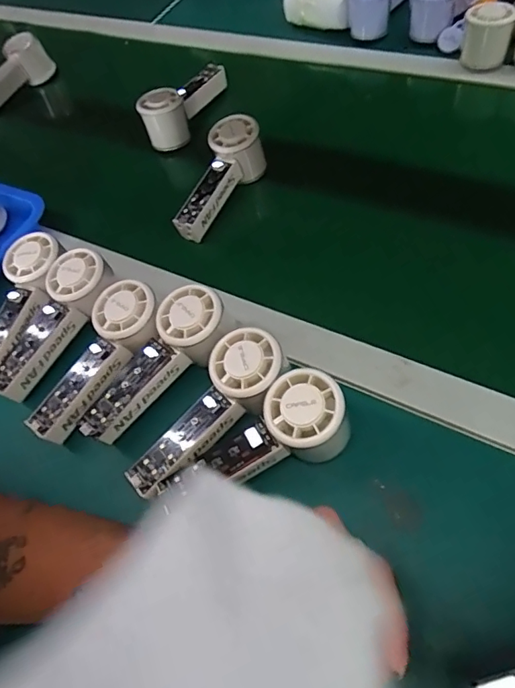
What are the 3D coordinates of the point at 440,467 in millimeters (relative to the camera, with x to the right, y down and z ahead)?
(135, 90, 363)

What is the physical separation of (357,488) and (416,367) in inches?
4.43

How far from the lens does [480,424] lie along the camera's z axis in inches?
14.70

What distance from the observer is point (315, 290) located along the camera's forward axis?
1.858 ft

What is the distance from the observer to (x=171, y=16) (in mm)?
875

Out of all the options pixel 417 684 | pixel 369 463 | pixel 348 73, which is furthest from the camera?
pixel 348 73

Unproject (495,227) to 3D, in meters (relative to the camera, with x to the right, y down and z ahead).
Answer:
(0.259, -0.127, 0.514)

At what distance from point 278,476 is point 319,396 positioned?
0.252ft

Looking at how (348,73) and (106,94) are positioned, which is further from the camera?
(106,94)

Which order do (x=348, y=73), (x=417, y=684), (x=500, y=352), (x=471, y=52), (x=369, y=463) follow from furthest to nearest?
(x=348, y=73)
(x=471, y=52)
(x=500, y=352)
(x=369, y=463)
(x=417, y=684)

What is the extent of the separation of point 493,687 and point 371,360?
0.23 meters

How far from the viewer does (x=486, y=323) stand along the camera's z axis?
52.4cm

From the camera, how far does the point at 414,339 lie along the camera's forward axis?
1.823 feet

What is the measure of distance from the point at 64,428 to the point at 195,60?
27.32 inches

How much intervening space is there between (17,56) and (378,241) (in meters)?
0.62

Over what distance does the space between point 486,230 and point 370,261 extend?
0.13 metres

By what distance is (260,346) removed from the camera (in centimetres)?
37.7

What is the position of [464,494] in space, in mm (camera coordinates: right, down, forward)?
(147, 106, 349)

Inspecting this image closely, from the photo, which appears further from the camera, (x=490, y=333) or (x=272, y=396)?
(x=490, y=333)

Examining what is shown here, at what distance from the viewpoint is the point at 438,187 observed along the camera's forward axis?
53.4 centimetres

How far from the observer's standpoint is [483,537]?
0.33 meters

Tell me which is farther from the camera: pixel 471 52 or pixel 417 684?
pixel 471 52

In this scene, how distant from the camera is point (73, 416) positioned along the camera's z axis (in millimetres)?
409
